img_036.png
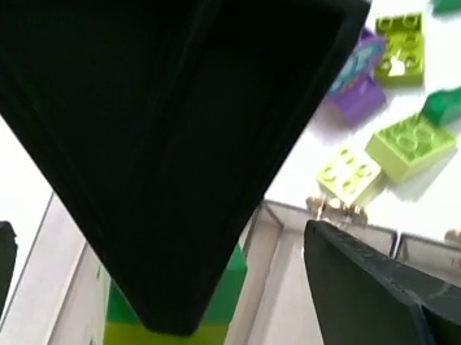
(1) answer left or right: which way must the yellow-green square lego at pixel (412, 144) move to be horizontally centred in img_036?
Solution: left
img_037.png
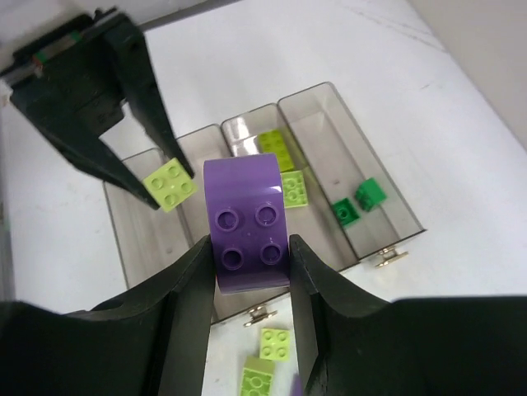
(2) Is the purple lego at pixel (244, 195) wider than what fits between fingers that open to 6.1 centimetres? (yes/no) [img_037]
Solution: no
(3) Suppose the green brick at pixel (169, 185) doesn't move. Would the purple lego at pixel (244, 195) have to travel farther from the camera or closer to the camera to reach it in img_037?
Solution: farther
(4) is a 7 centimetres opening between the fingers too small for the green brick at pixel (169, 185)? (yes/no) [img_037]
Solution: no
